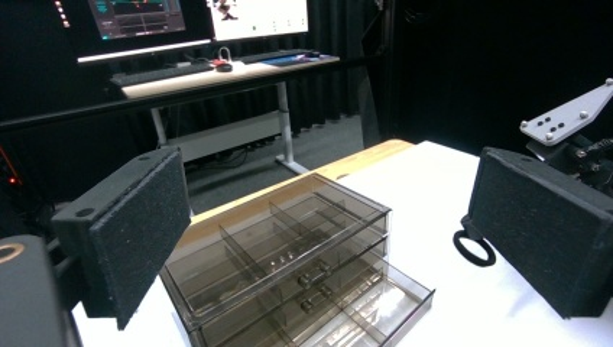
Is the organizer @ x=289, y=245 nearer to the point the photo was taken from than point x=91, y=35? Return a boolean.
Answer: True
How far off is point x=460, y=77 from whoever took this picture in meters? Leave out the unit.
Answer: 1.19
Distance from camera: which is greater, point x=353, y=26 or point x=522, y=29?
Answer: point x=353, y=26
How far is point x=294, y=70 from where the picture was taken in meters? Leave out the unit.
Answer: 1.36
